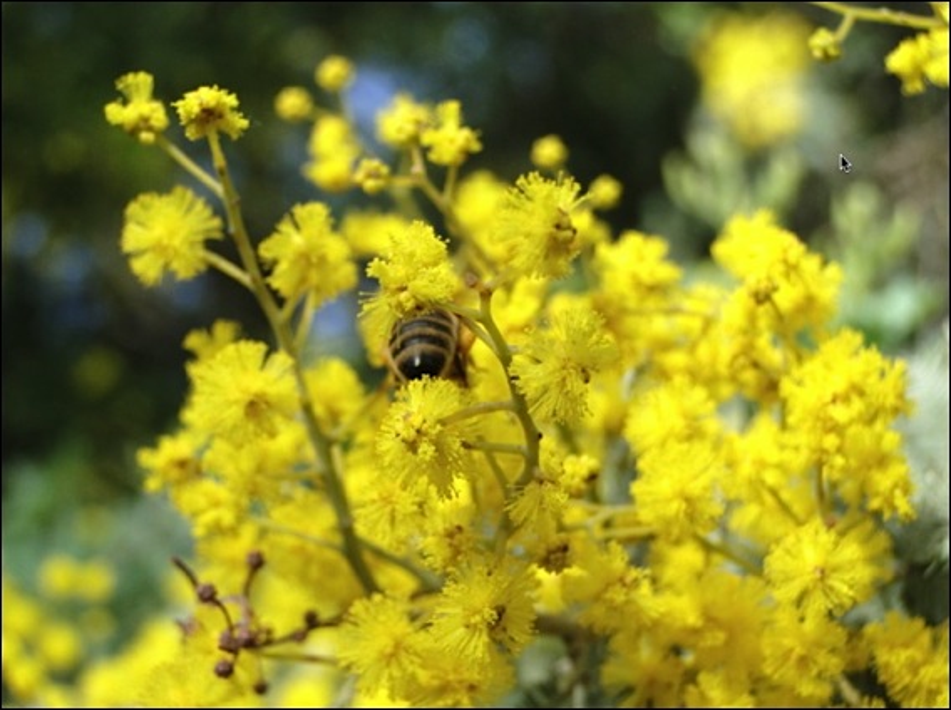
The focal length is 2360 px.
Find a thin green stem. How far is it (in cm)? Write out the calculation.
Pixel: (298, 370)
Edges: (208, 136), (372, 591)
Span in the image = sqrt((372 - 208)^2 + (591 - 136)^2) = 484 px
Physical span ≈ 3.5 cm
Depth = focal length * physical span / span in the image = 2360 * 3.5 / 484 = 17.1 cm
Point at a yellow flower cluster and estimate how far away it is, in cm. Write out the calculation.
Pixel: (755, 76)
Edges: (745, 15), (765, 146)
Span in the image = sqrt((765 - 745)^2 + (146 - 15)^2) = 133 px
Physical span ≈ 2.0 cm
Depth = focal length * physical span / span in the image = 2360 * 2.0 / 133 = 35.5 cm
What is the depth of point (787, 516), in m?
0.17
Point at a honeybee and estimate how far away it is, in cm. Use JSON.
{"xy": [427, 347], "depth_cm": 15.0}
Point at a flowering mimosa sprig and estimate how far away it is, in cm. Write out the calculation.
Pixel: (233, 123)
Edges: (188, 92), (369, 590)
Span in the image = sqrt((369 - 188)^2 + (590 - 92)^2) = 530 px
Physical span ≈ 3.4 cm
Depth = focal length * physical span / span in the image = 2360 * 3.4 / 530 = 15.1 cm
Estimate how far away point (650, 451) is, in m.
0.17
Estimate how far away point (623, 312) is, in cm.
18.0
